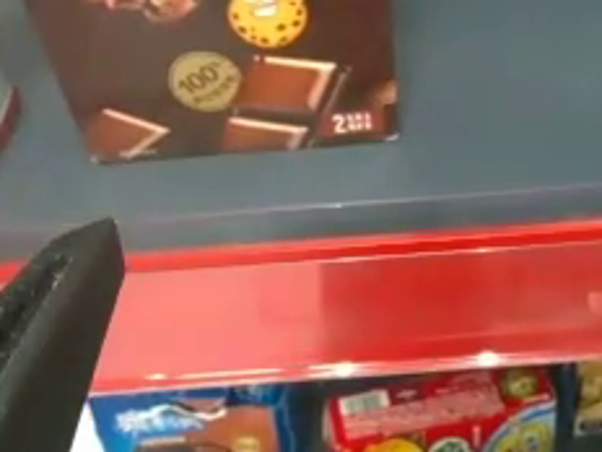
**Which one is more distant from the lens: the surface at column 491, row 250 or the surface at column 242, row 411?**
the surface at column 242, row 411

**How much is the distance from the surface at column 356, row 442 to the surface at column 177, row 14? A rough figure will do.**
approximately 351 mm

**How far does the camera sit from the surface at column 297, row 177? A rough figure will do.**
approximately 227 mm

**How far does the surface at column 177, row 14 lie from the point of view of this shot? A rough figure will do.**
approximately 206 mm

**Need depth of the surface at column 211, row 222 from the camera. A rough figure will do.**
approximately 222 mm

